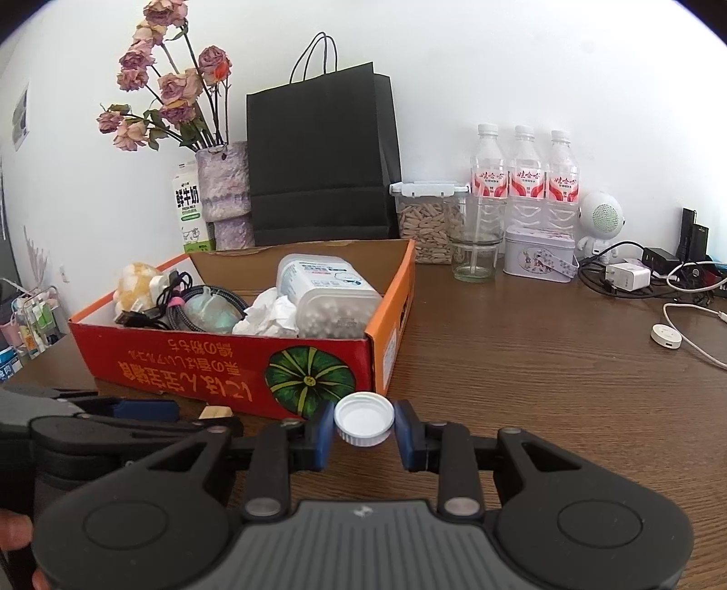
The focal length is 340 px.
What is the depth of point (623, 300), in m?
0.353
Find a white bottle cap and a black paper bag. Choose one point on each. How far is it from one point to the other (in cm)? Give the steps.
White bottle cap: at (364, 419), depth ≈ 13.5 cm
Black paper bag: at (323, 164), depth ≈ 48.6 cm
Gap in the image plane ≈ 30.3 cm
Depth gap = 48.6 - 13.5 = 35.1 cm
Distance = sqrt(gap in the image plane^2 + depth gap^2) = sqrt(30.3^2 + 35.1^2) = 46.4 cm
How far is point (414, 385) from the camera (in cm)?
25.3
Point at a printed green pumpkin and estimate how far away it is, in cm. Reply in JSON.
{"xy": [309, 379], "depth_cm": 19.6}
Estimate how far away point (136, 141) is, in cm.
46.7
